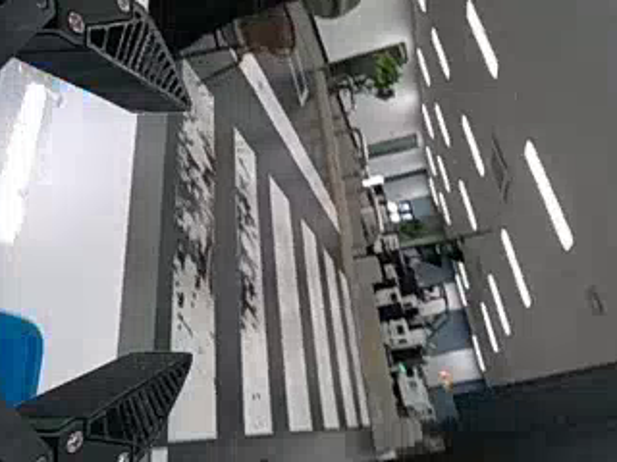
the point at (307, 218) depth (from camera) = 16.6 ft
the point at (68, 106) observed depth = 1.9 ft
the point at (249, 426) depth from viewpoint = 8.1 ft
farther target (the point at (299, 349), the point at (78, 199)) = the point at (299, 349)
